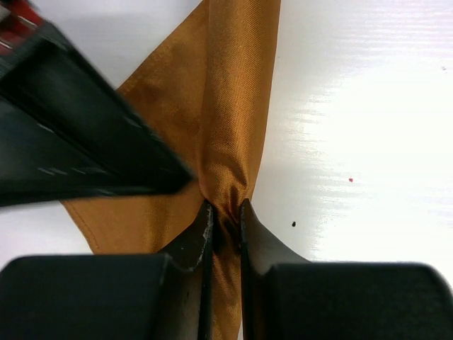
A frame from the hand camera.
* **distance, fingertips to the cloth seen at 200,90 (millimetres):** 70
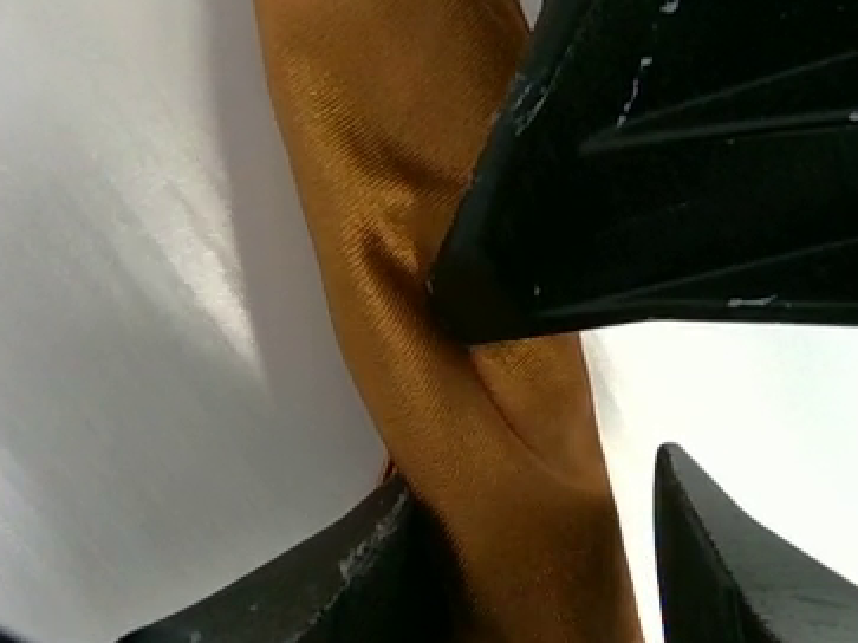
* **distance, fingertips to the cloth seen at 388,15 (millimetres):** 70
